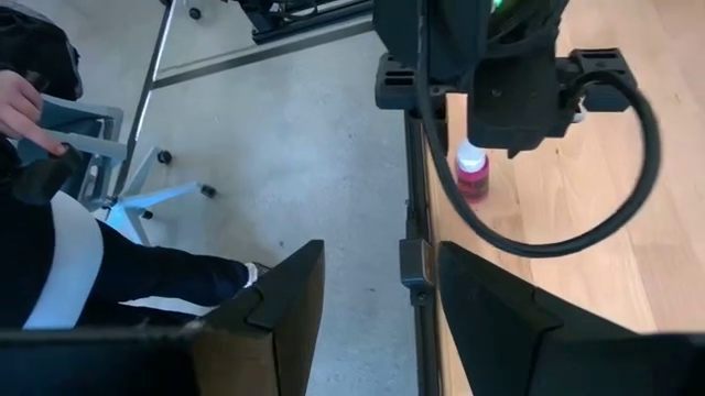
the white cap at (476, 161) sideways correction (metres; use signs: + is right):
0.107
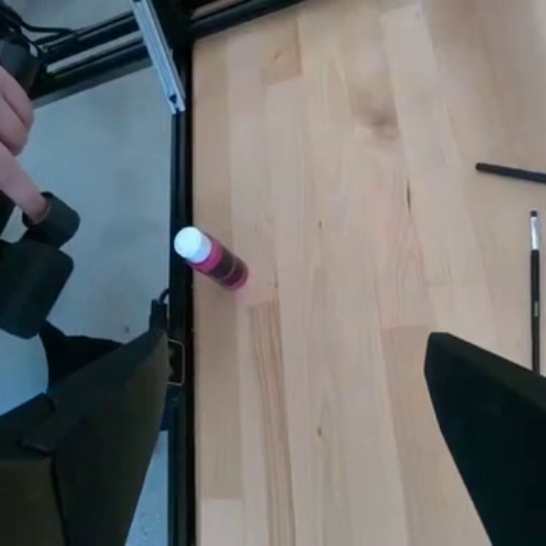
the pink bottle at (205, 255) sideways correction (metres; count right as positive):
-0.055
